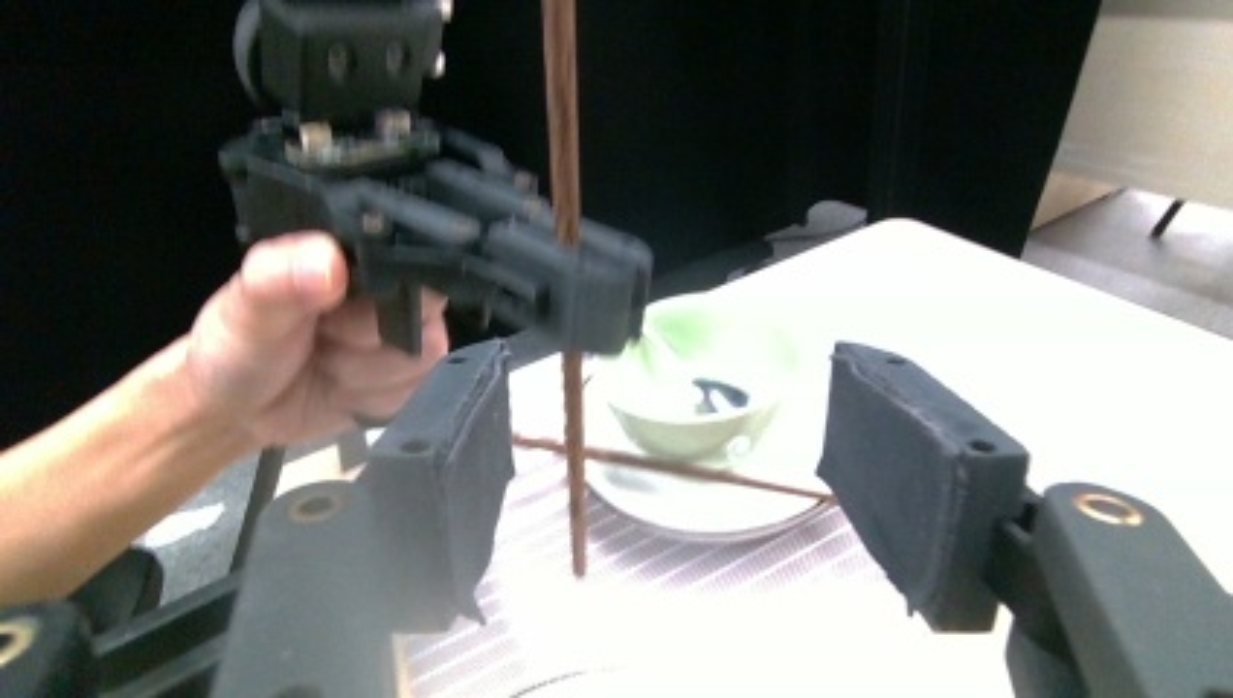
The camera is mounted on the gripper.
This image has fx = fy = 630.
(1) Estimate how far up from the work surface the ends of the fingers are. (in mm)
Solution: 212
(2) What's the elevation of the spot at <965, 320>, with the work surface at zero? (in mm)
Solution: 0
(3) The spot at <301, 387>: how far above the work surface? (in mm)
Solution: 159
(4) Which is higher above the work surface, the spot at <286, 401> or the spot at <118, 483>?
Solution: spot at <286, 401>
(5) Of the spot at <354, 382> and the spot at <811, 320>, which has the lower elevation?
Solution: spot at <811, 320>
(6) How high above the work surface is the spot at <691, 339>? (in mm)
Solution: 52
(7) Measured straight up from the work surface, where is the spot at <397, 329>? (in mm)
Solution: 191
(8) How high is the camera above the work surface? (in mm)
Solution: 280
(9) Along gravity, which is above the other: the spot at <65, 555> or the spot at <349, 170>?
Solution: spot at <349, 170>
